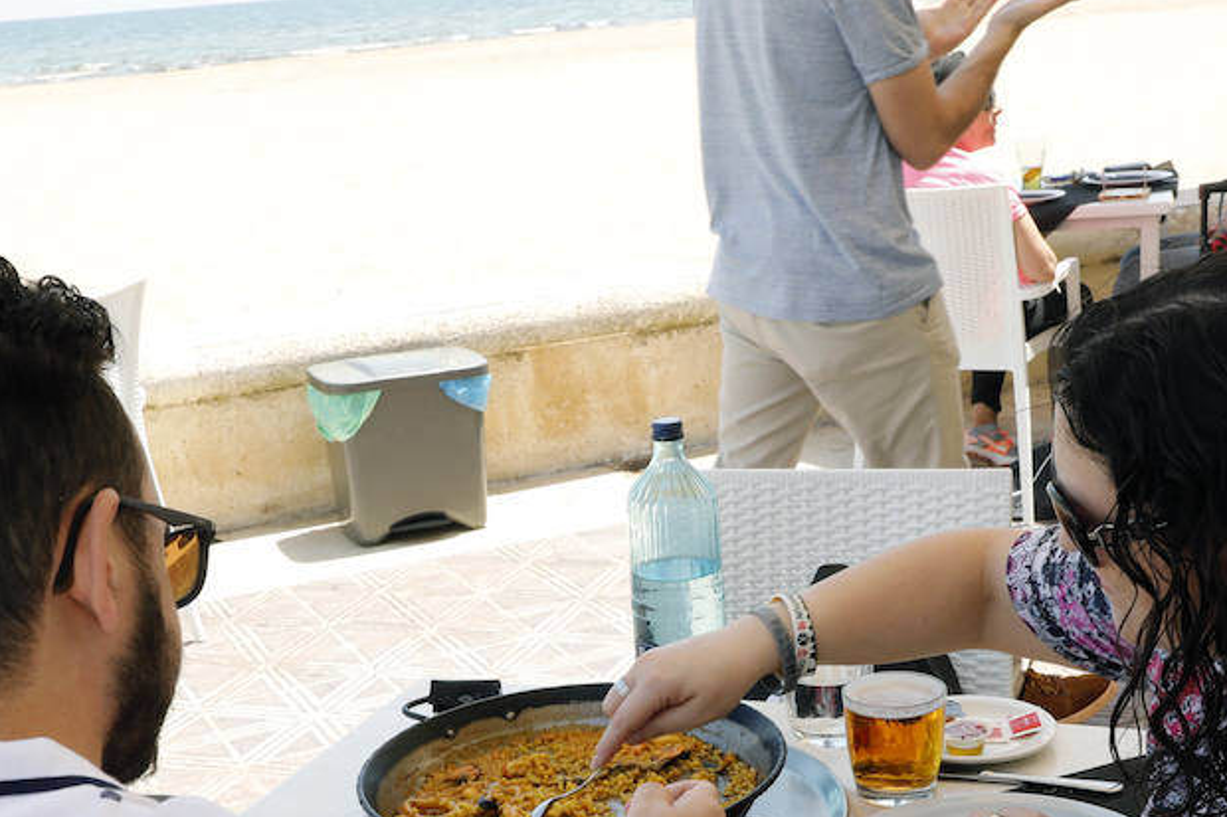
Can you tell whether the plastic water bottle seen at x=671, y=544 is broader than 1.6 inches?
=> Yes.
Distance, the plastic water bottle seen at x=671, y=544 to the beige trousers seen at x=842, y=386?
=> It comes to 1279 millimetres.
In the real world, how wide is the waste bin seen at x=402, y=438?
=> Around 404 millimetres across.
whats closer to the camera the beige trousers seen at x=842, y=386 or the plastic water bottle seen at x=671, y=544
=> Pretty sure it's the plastic water bottle.
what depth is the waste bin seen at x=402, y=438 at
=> Depth: 4803 millimetres.
